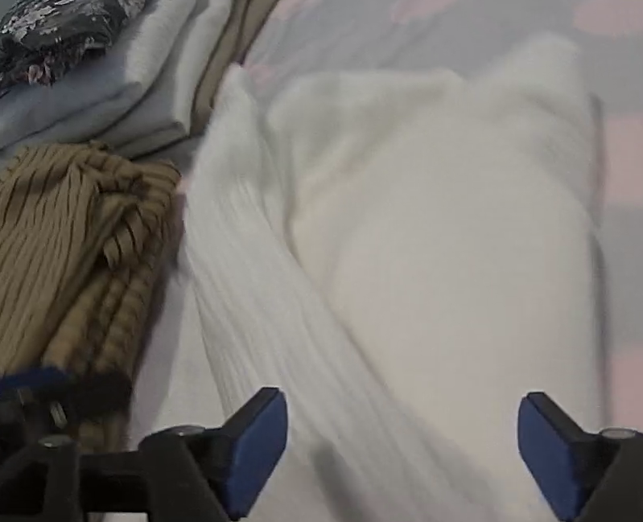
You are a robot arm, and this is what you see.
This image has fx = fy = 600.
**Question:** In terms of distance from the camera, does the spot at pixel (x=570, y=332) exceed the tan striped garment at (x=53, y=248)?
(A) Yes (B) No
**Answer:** B

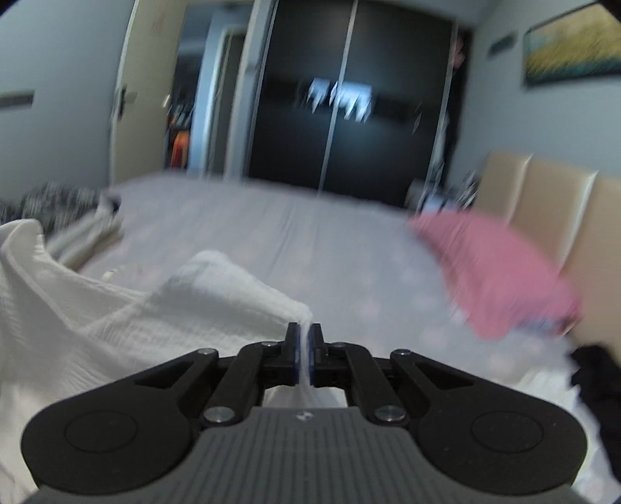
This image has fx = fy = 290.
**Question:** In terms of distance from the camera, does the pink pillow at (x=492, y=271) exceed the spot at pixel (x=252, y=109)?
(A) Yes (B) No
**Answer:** B

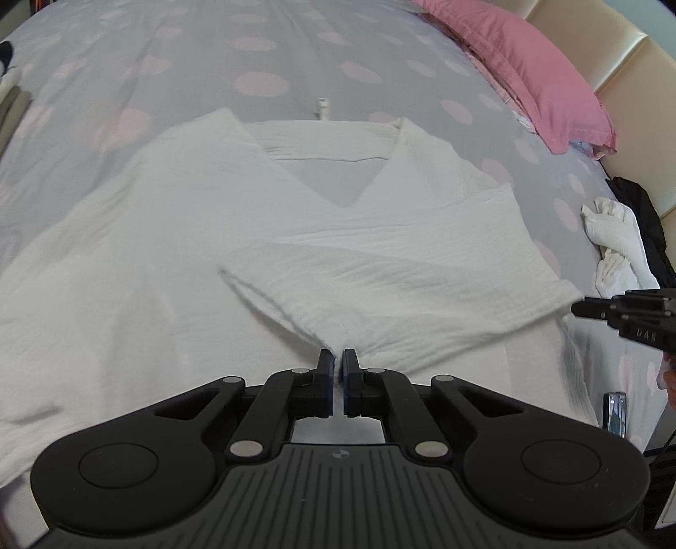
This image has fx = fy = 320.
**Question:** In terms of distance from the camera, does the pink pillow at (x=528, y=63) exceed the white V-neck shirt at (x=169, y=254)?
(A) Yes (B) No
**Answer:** A

